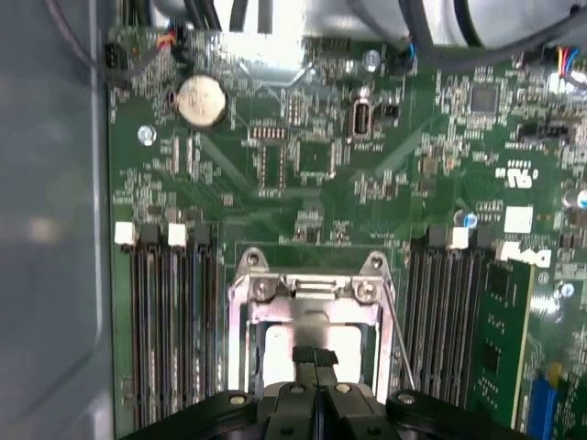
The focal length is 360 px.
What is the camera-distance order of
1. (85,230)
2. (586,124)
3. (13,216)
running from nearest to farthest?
(13,216), (85,230), (586,124)

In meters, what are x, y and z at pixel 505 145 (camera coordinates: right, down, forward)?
(0.098, -0.037, 0.166)

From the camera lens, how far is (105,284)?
159mm

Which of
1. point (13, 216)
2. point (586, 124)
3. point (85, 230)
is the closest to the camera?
point (13, 216)

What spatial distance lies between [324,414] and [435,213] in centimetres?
10.2

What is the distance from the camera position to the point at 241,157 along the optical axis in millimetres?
160

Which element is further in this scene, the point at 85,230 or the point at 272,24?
the point at 272,24

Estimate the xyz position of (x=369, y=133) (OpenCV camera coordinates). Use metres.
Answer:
(0.034, -0.040, 0.161)

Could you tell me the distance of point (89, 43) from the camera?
0.142m

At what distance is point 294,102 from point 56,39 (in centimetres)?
8.9

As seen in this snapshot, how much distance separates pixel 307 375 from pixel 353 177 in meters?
0.086

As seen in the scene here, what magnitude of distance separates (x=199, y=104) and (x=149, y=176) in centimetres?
3.9

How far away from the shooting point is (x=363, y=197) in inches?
6.49

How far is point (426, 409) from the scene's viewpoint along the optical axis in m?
0.101

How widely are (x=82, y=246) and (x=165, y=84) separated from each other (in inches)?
2.96

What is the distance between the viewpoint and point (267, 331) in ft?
0.533

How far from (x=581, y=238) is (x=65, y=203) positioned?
0.742ft

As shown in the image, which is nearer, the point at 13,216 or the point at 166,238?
the point at 13,216

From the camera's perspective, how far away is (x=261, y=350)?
0.166 m

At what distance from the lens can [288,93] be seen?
0.517 ft

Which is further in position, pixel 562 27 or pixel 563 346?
pixel 563 346

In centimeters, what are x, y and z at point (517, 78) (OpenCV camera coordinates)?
(10.2, -6.6, 16.2)

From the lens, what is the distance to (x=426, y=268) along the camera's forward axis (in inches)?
6.61
